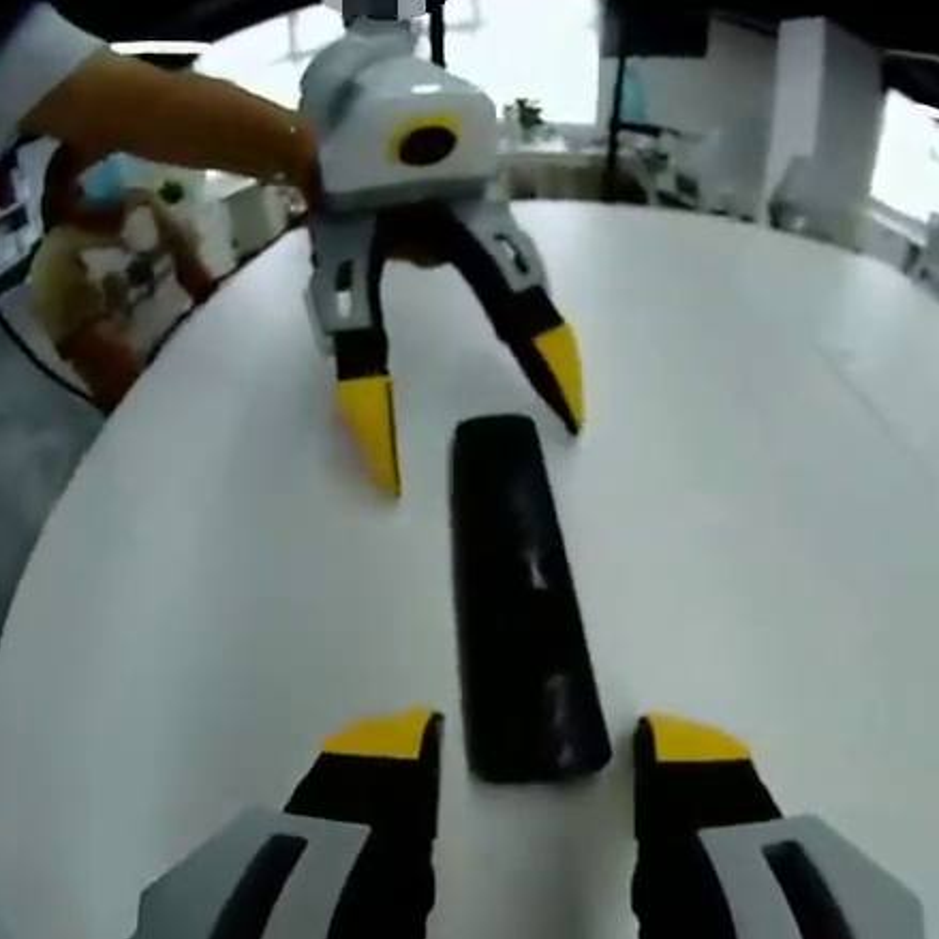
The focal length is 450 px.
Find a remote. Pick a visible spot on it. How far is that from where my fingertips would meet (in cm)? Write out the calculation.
Where the fingertips would meet: at (569, 678), depth: about 12.8 cm
Remote: at (516, 599), depth: about 14.5 cm
Forward = object depth - fingertip depth = 14.5 - 12.8 = 1.7 cm
Right of the fingertips: about -1.6 cm
Down from the fingertips: about -2.1 cm
Total distance = sqrt(forward^2 + right^2 + down^2) = sqrt(1.7^2 + (-1.6)^2 + (-2.1)^2) = 3.1 cm
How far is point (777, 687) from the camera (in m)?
0.135
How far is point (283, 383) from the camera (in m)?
0.252
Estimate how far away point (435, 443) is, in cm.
21.4
